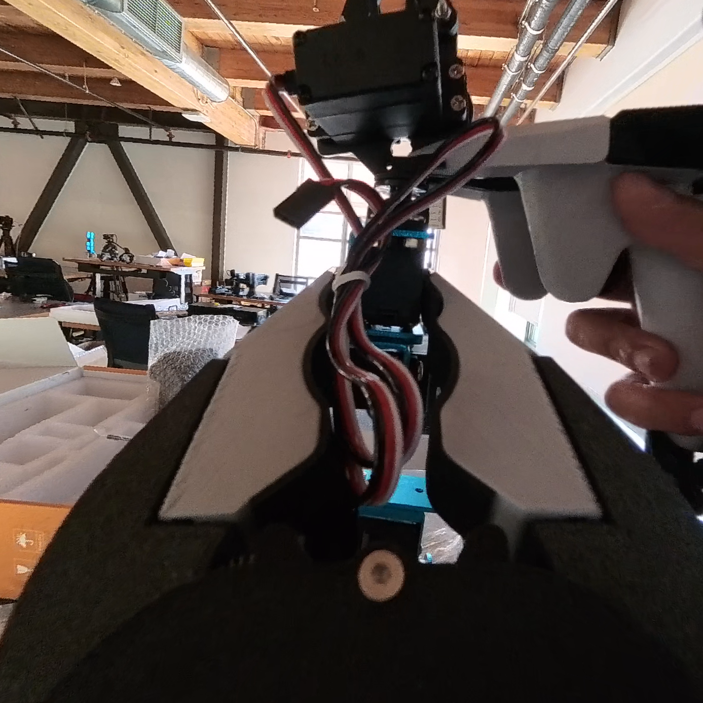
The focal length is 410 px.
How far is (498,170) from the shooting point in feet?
0.415

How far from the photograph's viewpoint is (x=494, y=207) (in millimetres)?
159

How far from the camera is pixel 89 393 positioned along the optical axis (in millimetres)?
672

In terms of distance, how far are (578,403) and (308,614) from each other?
6.1cm

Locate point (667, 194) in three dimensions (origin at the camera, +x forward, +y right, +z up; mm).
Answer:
(114, 98, 49)

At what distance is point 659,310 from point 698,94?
2880 mm

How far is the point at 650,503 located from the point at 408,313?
77 millimetres

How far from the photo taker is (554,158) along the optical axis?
11.7cm

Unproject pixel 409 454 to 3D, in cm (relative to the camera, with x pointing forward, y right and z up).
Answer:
(11.0, 1.6, -2.7)

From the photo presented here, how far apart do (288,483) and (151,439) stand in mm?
28

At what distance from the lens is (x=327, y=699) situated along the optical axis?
0.046 m

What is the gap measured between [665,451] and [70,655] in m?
0.185

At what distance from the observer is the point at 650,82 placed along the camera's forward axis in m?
2.359

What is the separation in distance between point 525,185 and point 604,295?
2.51 inches

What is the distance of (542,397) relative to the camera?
0.267 ft

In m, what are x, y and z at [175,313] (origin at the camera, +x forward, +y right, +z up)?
(2.986, -1.226, 0.288)

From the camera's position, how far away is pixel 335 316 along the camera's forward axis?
0.106 meters

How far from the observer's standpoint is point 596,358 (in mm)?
2972
